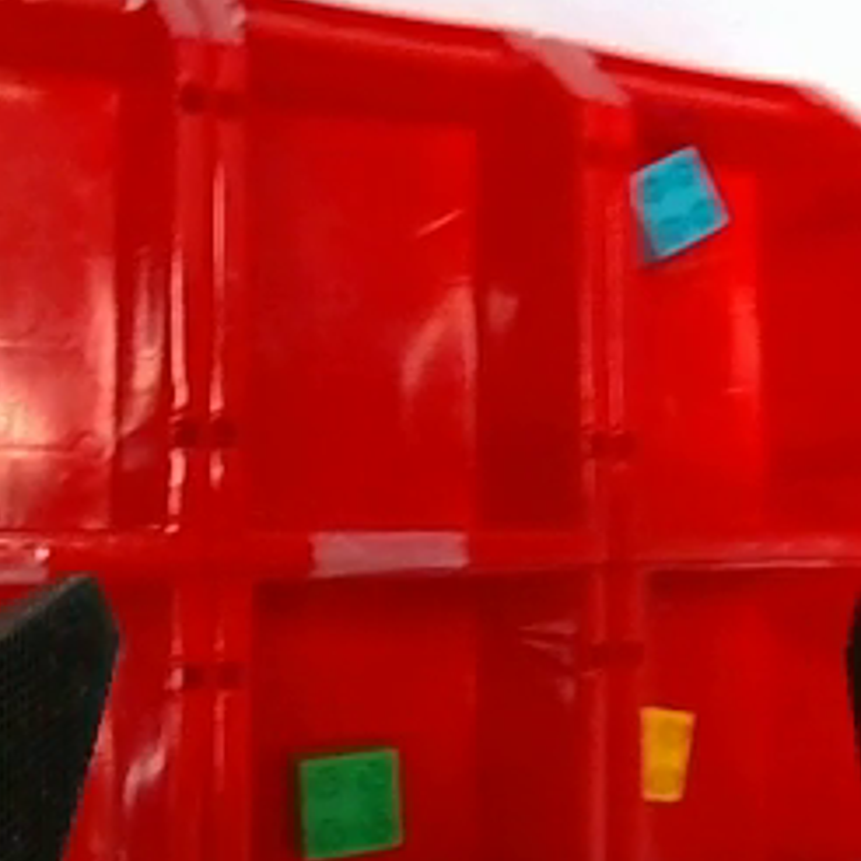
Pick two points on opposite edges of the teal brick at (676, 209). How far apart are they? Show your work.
Real size ≈ 3.1 cm
Edges: (654, 165), (693, 244)
Size in the image = √((693 − 654)² + (244 − 165)²) = 88 px
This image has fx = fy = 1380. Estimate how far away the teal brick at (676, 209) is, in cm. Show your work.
Depth = focal length × real size ÷ size in the image = 1380 × 3.1 ÷ 88 = 48.6 cm
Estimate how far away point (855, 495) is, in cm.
47.7
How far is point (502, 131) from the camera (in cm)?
46.0
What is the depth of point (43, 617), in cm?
13.0
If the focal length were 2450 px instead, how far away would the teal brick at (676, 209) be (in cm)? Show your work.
Depth = focal length × real size ÷ size in the image = 2450 × 3.1 ÷ 88 = 86.3 cm
